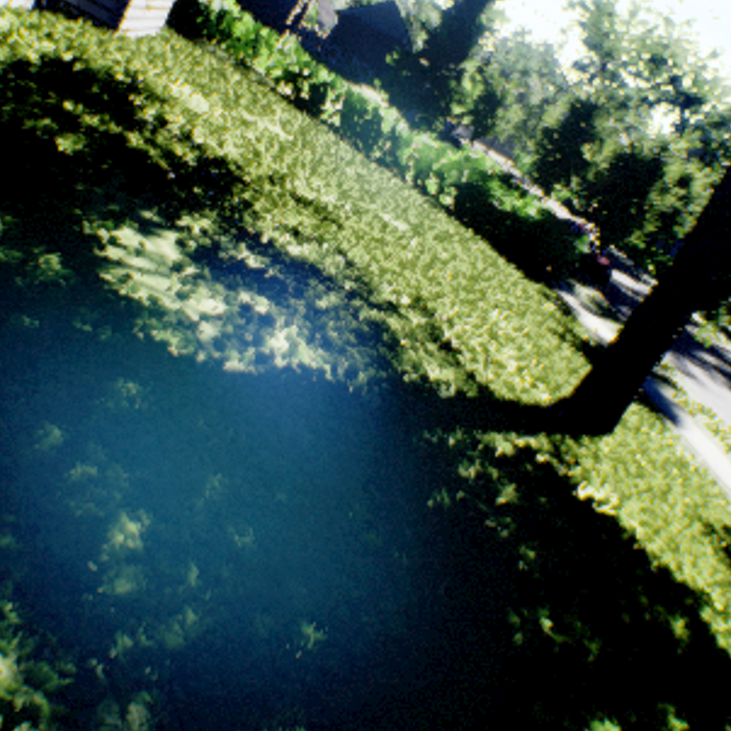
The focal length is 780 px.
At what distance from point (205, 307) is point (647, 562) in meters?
5.18

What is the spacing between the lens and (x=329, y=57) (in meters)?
48.9

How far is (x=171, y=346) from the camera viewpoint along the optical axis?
5.43 metres

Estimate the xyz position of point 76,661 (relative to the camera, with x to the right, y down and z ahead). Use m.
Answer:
(-1.06, 1.05, 3.04)

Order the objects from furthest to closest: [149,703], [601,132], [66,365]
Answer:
[601,132]
[66,365]
[149,703]

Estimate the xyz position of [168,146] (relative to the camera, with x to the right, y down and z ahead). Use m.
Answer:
(-2.59, -2.89, 9.80)

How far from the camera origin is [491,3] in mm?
45509

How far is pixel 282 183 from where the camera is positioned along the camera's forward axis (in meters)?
12.5

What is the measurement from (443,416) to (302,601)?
154 inches

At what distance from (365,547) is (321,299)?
12.8 ft

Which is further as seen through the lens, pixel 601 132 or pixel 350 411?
pixel 601 132

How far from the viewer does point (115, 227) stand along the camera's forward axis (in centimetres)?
661

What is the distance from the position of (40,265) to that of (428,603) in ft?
10.9

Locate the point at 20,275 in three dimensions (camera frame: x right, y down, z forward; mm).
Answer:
(-2272, -610, 5023)

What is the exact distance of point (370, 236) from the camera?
42.0 ft

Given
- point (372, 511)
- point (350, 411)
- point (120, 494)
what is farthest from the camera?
point (350, 411)

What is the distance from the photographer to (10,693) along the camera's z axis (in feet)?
9.31

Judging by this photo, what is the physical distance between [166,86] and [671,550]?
1016cm

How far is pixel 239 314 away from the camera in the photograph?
6610 millimetres

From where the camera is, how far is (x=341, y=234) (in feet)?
38.6

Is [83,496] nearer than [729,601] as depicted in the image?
Yes

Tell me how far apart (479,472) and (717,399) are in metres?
18.5

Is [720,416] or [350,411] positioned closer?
[350,411]
